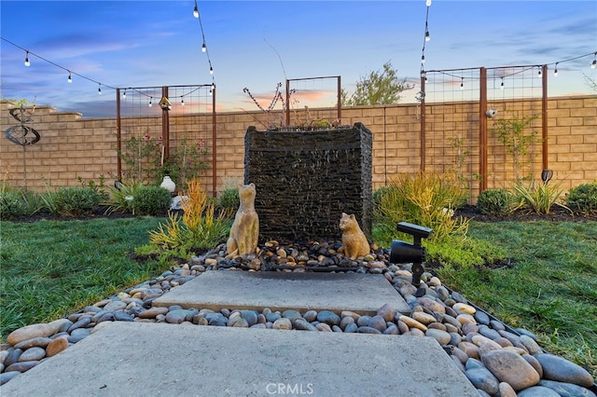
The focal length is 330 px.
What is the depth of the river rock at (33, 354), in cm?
136.7
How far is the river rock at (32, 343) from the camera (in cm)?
144.6
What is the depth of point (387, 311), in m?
1.72
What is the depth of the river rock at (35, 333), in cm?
155.4
